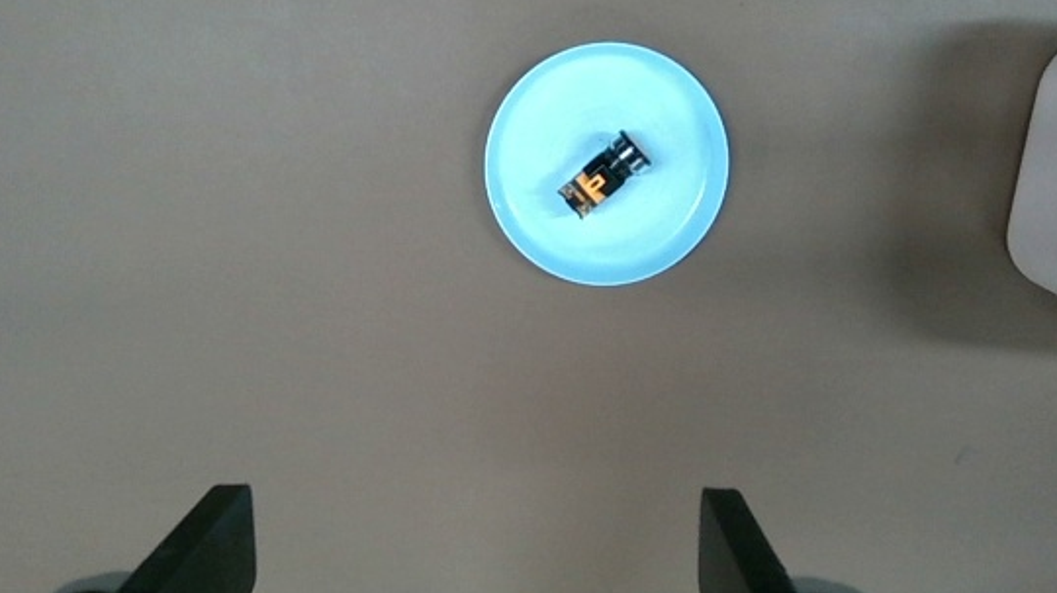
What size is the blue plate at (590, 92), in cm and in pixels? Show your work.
True size ≈ 18.6 cm
Edges: (486, 164), (729, 164)
Size in the image = 729 - 486 = 243 px
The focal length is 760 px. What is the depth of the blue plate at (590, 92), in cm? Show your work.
Distance from the camera = focal length * true size / size in the image = 760 * 18.6 / 243 = 58.2 cm
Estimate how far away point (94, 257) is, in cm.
62.3
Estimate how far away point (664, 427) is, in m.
0.64
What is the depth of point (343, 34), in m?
0.58
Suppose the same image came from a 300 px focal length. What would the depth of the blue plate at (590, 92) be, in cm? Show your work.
Distance from the camera = focal length * true size / size in the image = 300 * 18.6 / 243 = 23.0 cm
